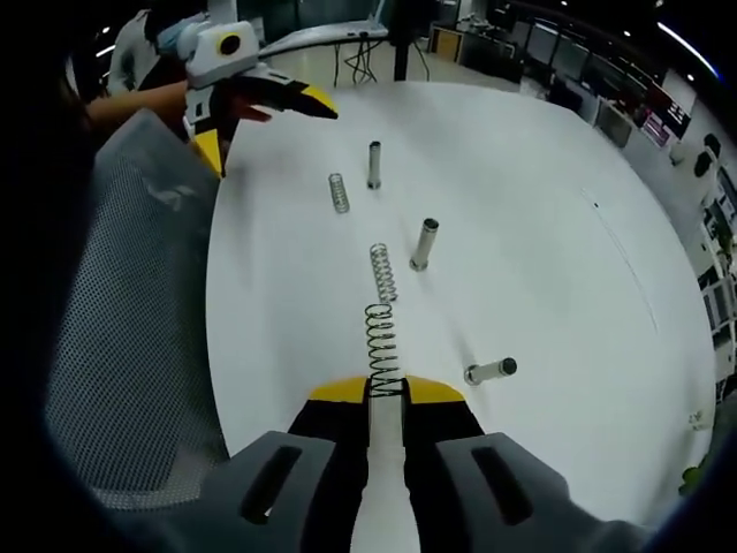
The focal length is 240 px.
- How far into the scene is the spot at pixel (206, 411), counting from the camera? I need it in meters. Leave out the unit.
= 0.159
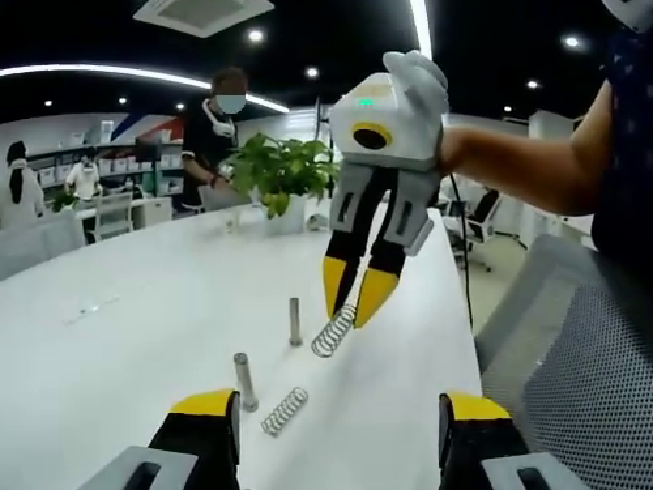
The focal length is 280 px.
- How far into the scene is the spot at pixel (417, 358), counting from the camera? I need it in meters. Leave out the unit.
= 0.283
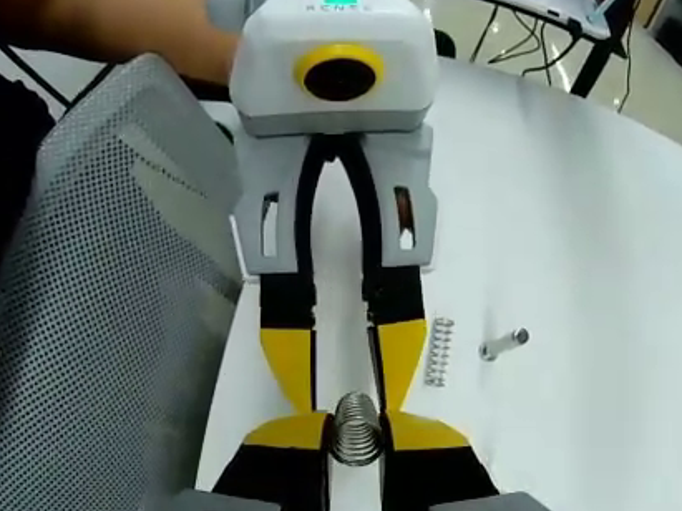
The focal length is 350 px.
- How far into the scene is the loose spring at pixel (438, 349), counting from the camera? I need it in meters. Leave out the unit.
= 0.255
